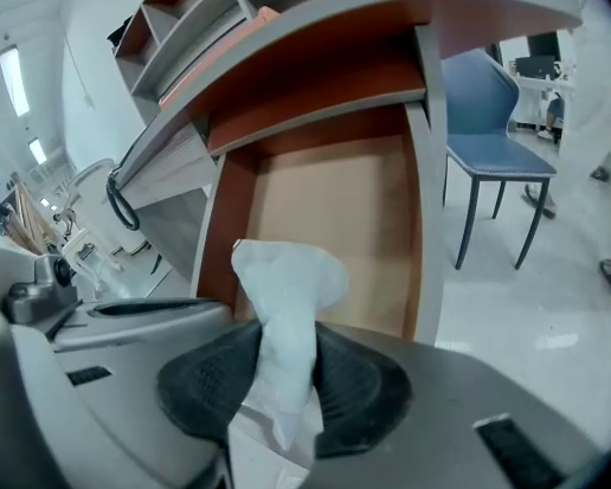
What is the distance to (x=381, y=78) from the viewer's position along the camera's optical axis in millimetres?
84

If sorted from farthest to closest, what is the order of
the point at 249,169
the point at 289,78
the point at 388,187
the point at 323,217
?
1. the point at 249,169
2. the point at 323,217
3. the point at 388,187
4. the point at 289,78

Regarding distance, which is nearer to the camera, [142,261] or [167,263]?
[167,263]

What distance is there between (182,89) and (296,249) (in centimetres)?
13.8

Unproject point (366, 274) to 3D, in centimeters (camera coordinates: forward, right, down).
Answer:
(14.6, 5.1, 2.5)

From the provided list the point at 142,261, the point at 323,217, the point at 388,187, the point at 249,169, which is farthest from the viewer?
the point at 142,261

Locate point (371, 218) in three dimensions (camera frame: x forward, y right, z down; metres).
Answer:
(0.151, 0.058, -0.022)

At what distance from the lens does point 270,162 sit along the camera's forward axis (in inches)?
8.26

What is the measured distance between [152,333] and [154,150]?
0.236 m

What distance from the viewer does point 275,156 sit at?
0.680 ft

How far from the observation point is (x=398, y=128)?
13.9 cm

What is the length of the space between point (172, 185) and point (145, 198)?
6.83 inches

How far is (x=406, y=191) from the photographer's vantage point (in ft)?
0.460

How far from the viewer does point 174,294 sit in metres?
0.671

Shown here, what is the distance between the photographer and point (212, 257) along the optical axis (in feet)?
0.546

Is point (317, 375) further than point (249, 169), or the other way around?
point (249, 169)

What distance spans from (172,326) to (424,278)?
0.128 meters

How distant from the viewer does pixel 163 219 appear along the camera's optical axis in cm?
59.2

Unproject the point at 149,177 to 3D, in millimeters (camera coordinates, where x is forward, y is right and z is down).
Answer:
(239, -284, -122)

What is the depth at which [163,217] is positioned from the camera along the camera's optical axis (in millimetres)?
590

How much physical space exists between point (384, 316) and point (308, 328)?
0.249ft

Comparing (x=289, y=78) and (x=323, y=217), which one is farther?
(x=323, y=217)

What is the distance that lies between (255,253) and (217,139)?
0.136 meters
